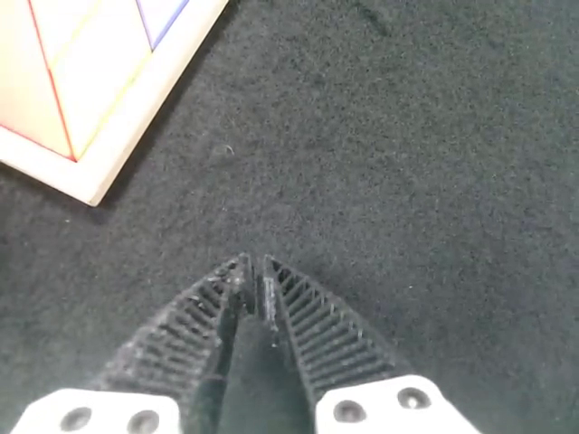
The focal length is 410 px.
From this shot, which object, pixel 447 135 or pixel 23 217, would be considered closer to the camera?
pixel 23 217

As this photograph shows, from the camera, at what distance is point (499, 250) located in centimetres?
17.5

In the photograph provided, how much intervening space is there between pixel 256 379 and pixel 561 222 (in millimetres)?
149

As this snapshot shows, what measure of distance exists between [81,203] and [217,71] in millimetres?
73

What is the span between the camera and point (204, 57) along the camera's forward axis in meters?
0.167

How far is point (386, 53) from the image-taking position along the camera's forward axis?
0.185 m

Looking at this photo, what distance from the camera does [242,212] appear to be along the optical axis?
0.512ft

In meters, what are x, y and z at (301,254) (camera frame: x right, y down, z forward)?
(0.007, 0.017, 0.157)

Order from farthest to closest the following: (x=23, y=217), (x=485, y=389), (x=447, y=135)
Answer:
(x=447, y=135) → (x=485, y=389) → (x=23, y=217)

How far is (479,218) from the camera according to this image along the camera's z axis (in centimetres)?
17.6

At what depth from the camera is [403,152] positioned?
0.576 feet

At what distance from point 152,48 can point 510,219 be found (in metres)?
0.164

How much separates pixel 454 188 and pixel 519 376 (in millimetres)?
79

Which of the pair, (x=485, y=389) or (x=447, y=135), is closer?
(x=485, y=389)

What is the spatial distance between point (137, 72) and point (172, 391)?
0.389 ft

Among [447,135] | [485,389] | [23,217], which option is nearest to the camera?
[23,217]

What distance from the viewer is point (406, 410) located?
7.6 centimetres

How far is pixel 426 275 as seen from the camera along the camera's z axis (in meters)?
0.165

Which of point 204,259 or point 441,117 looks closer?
point 204,259

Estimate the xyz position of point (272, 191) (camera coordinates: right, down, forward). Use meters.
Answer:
(-0.005, -0.007, 0.160)

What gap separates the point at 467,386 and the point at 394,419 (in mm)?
104

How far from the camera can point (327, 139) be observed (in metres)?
0.170

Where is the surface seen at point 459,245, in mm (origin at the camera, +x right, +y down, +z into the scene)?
(73, 15, 171)
